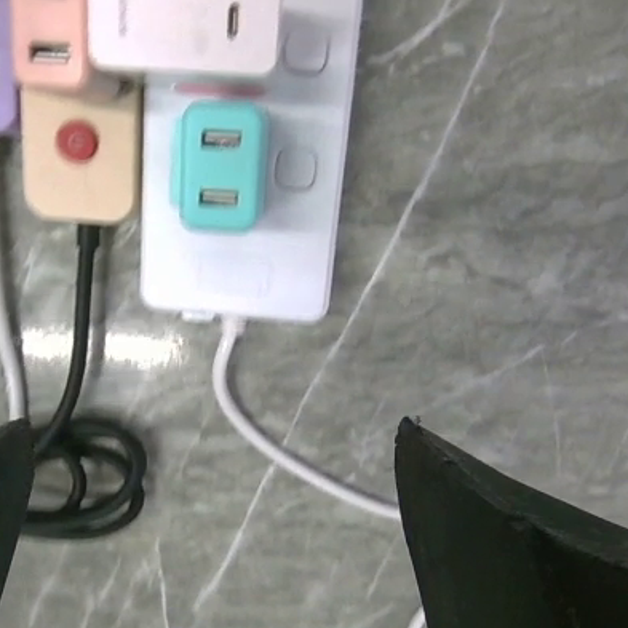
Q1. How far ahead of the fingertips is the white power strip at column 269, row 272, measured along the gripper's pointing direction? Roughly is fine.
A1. roughly 4 inches

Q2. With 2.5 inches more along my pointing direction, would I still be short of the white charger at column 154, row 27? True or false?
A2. true

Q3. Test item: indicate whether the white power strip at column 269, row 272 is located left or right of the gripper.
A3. right

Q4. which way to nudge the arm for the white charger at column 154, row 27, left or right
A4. left

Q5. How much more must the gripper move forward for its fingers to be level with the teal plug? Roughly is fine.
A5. roughly 4 inches

